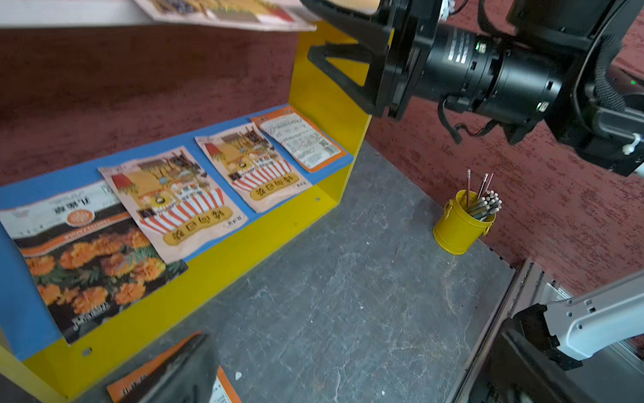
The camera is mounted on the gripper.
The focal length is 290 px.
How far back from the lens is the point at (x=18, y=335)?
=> Depth: 29.2 centimeters.
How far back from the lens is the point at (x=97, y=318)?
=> Depth: 31.0 centimeters.
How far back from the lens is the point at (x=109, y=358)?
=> Depth: 41.0 centimeters.
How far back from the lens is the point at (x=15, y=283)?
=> Depth: 31.5 centimeters.
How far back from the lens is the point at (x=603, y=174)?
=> Depth: 53.1 centimeters.
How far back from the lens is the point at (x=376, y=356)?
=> Depth: 48.5 centimeters.
